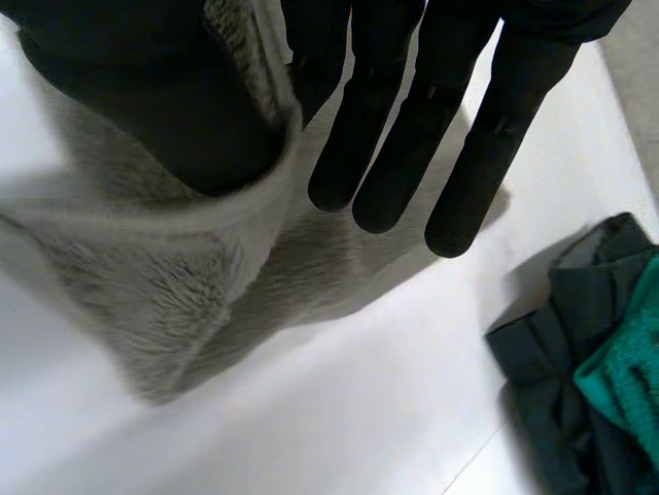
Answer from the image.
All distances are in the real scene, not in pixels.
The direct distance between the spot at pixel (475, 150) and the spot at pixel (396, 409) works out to 7.3 inches.
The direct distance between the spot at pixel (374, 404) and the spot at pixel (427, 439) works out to 2.0 inches.
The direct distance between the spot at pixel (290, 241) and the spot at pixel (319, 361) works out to 2.7 inches.
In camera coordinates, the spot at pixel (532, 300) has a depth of 13.8 inches.
